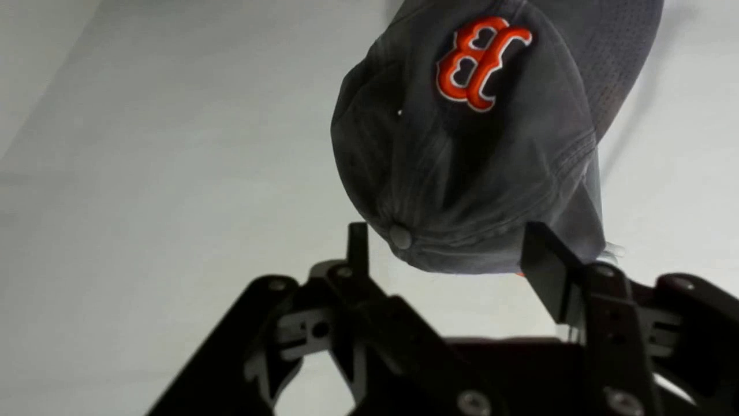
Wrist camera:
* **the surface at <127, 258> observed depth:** 0.784 m.
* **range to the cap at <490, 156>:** 0.197 m.
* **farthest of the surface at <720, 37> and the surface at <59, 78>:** The surface at <59, 78>.
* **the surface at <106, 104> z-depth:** 1.022 m.
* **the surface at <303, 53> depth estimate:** 0.932 m.
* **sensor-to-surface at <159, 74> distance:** 1.026 m.
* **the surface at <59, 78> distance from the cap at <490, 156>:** 1.312 m.
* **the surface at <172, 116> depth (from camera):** 0.943 m.
